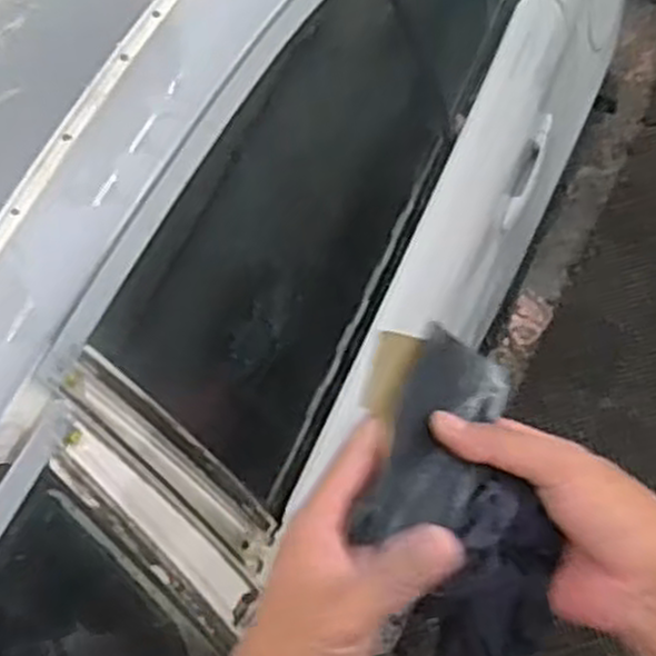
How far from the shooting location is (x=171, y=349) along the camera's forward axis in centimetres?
136.2

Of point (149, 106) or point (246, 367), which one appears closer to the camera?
point (149, 106)

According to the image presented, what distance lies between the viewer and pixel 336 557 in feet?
1.287

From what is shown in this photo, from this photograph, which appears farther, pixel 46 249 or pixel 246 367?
pixel 246 367

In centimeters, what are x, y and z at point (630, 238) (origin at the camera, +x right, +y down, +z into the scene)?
(72.8, -21.6, 211.8)

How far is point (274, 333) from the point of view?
1.354m

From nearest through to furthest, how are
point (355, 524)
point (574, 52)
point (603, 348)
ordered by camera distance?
1. point (355, 524)
2. point (574, 52)
3. point (603, 348)

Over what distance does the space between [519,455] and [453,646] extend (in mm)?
113

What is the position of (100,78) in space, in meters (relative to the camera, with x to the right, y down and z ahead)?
(-0.204, -0.223, 0.755)

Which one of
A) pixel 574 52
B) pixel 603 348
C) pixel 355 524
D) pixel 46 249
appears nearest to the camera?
pixel 355 524

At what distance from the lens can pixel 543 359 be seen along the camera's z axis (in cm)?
209.1

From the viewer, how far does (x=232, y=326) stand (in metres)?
1.365

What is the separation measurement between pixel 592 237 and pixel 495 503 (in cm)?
184.2

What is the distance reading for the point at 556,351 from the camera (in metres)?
2.093

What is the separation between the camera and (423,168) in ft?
3.647

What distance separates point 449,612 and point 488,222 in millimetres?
863

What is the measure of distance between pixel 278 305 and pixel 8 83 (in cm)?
69.6

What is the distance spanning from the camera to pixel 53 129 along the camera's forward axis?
0.733 meters

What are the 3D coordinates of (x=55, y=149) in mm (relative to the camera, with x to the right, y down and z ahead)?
(-237, -155, 730)

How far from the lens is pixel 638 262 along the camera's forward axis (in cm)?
210.2

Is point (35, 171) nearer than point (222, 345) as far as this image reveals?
Yes

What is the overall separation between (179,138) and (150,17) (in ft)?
0.385

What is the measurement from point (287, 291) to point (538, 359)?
36.00 inches
